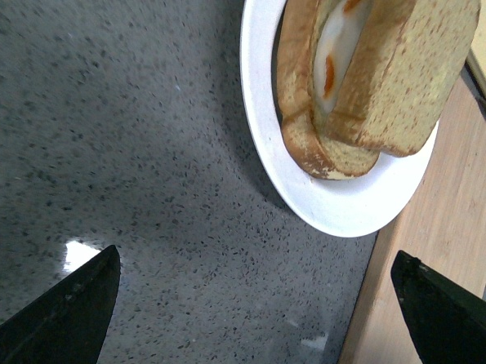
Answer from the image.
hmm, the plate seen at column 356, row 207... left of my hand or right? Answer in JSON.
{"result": "right"}

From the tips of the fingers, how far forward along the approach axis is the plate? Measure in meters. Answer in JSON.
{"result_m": 0.111}

